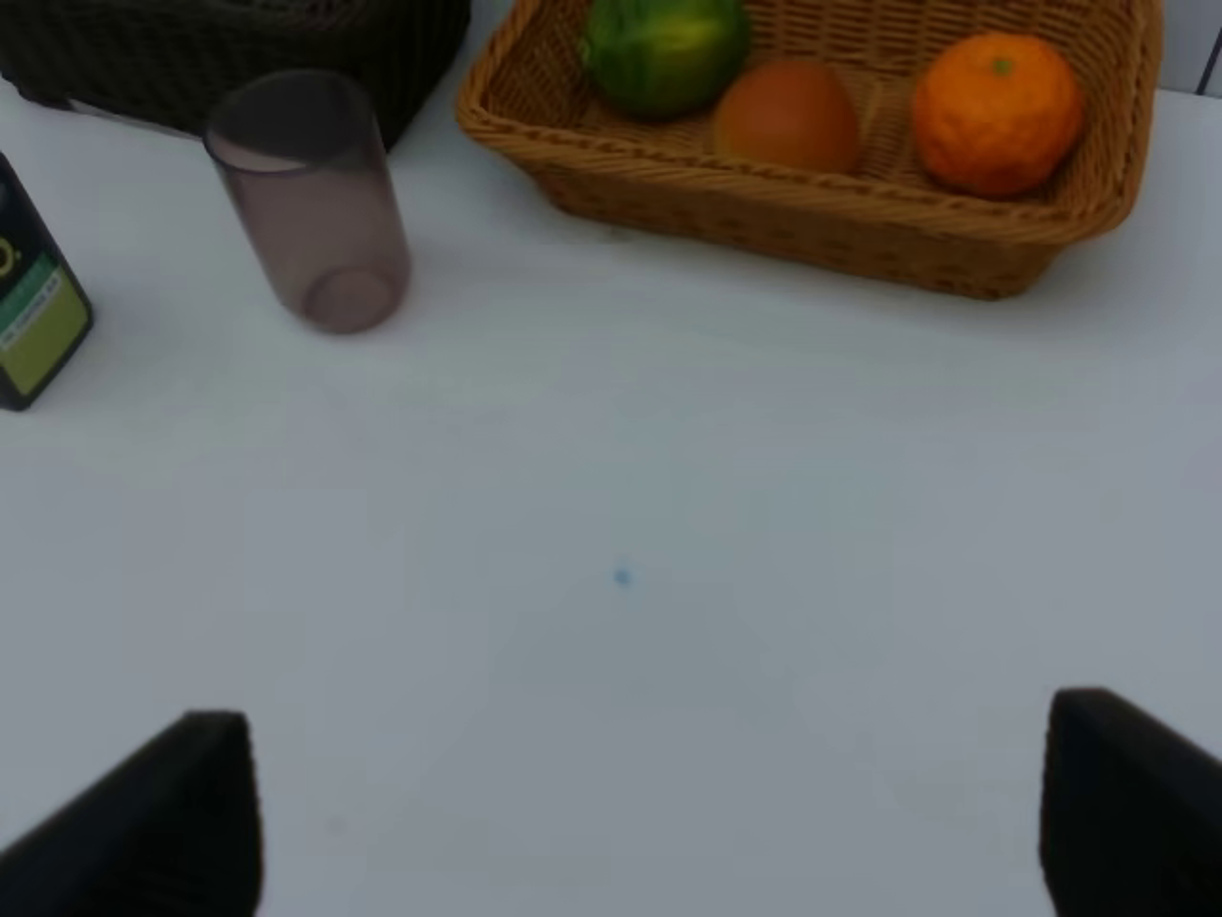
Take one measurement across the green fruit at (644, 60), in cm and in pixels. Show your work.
Actual size ≈ 8.2 cm
Opposite edges: (583, 60), (745, 60)
Apparent size = 745 - 583 = 162 px
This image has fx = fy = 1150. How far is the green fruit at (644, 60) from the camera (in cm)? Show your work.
Distance from the camera = focal length * actual size / apparent size = 1150 * 8.2 / 162 = 58.2 cm
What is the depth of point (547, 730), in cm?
41.1
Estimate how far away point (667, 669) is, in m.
0.424
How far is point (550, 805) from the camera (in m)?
0.394
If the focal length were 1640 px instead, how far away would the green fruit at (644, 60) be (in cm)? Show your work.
Distance from the camera = focal length * actual size / apparent size = 1640 * 8.2 / 162 = 83.0 cm
